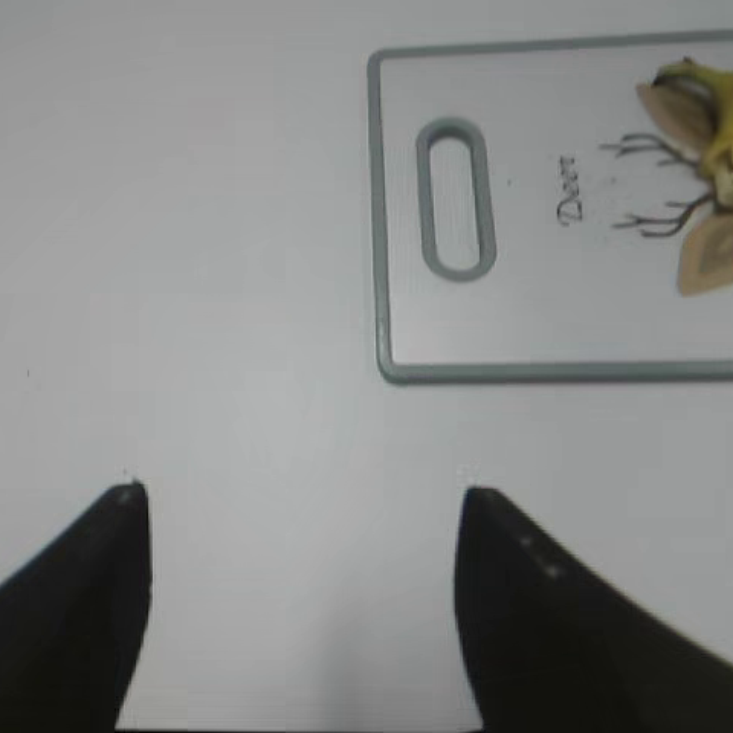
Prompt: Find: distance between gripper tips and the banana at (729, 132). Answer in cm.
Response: 41

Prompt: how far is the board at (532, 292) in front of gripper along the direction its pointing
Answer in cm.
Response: 30

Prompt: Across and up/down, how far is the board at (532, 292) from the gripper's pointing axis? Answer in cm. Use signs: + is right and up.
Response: [+13, -5]

